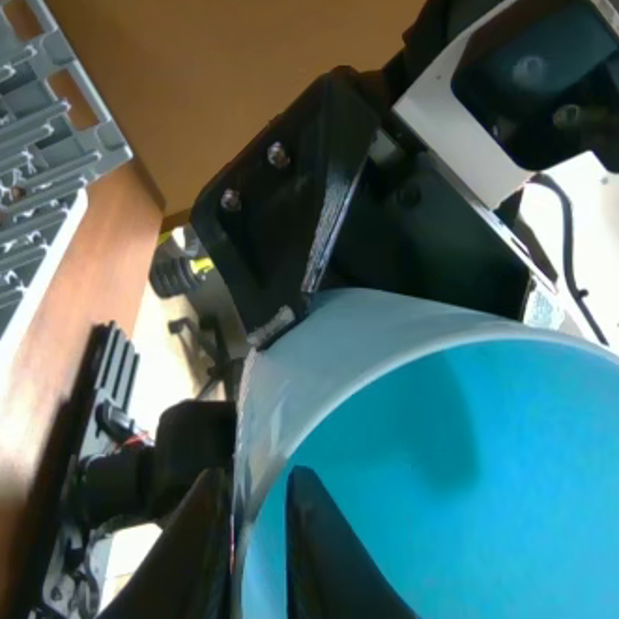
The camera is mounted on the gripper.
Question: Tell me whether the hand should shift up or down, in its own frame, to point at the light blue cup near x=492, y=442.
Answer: down

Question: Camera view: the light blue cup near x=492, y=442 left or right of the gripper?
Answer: right

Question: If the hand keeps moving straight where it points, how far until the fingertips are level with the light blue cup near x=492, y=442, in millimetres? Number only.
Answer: 38

